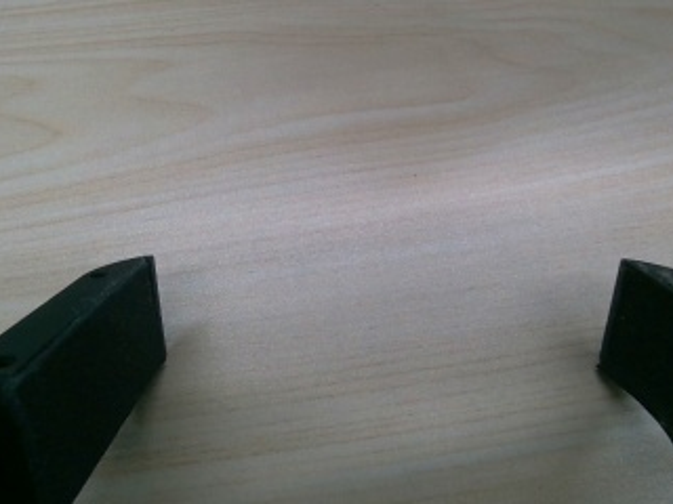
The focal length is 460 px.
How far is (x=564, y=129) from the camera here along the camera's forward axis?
12.6 cm

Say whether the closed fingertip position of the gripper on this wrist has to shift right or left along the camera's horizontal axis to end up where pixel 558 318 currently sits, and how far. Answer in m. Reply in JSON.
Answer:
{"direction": "right", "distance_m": 0.040}

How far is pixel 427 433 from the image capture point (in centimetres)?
9.4

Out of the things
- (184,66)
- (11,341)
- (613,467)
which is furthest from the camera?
(184,66)

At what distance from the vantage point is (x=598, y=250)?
110 mm

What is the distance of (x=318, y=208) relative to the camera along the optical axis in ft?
0.387

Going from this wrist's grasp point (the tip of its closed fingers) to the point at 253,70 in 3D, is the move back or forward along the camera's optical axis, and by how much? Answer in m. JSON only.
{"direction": "forward", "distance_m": 0.025}

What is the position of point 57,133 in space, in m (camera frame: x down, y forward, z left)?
(-0.034, 0.131, 0.080)

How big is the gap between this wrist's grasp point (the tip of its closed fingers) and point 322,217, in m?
0.022

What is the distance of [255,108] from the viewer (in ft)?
0.434

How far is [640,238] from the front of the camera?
0.111m

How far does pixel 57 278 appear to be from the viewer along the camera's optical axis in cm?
11.2

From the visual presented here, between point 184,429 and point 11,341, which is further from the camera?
point 184,429

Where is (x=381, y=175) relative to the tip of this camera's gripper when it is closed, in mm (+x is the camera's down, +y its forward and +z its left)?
(-28, 8, -1)

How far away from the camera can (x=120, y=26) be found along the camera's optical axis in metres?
0.149

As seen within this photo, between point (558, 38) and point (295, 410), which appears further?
point (558, 38)

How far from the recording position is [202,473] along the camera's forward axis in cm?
9.2

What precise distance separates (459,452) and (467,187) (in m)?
0.064

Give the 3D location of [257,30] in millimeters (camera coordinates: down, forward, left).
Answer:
(-71, 146, 25)

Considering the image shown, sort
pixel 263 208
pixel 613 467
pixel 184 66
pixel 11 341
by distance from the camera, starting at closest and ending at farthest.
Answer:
pixel 11 341 < pixel 613 467 < pixel 263 208 < pixel 184 66

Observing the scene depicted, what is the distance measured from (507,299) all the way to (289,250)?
5.3 centimetres

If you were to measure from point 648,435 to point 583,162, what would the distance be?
68 mm

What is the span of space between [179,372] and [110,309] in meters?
0.033

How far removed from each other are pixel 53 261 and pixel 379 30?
11.6cm

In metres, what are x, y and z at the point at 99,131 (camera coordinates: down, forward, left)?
(-0.035, 0.131, 0.068)

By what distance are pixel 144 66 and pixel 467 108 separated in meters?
0.099

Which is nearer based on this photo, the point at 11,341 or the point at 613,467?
the point at 11,341
